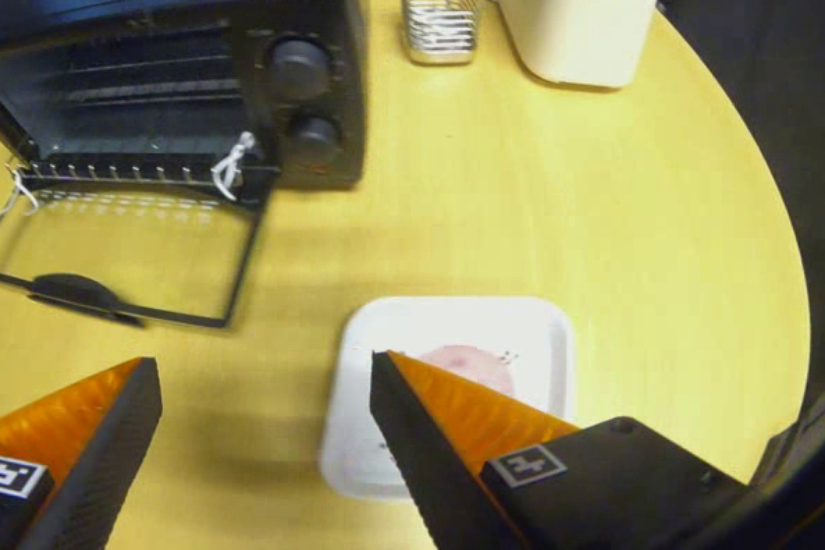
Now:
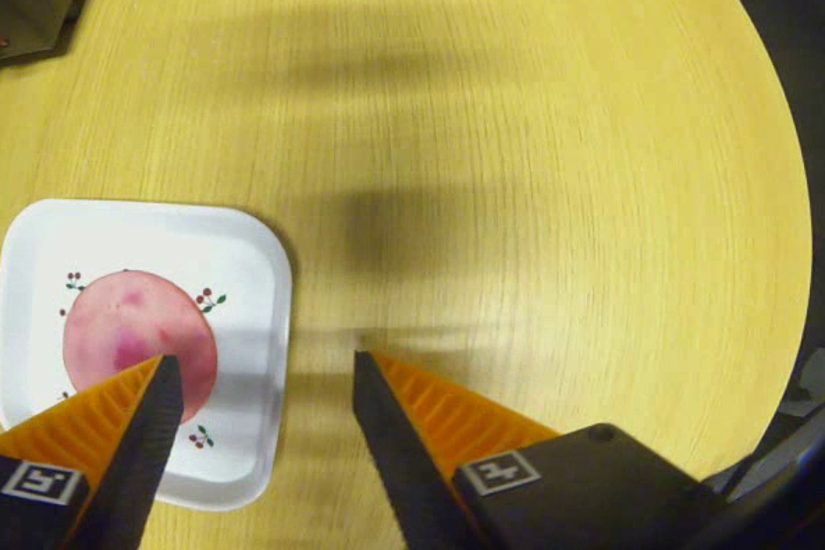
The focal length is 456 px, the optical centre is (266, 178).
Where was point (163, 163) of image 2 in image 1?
[464, 275]
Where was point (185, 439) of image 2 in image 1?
hidden
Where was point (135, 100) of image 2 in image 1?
[431, 231]
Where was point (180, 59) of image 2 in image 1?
[460, 204]
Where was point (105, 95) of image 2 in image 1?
[402, 225]
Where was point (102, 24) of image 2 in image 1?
[381, 171]
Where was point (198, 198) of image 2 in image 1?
[493, 298]
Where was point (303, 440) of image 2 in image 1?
hidden
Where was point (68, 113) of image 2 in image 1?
[369, 236]
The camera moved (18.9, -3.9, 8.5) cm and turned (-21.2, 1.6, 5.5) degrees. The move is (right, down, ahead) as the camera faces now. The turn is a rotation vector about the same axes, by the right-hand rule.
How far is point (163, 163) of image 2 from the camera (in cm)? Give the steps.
Same point in image 1: (464, 275)
Lens distortion: too large to triangulate
Depth by eye ≈ 22.8 cm
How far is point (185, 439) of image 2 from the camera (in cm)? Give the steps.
Same point in image 1: hidden, so can't triangulate
Depth by eye ≈ 18.3 cm
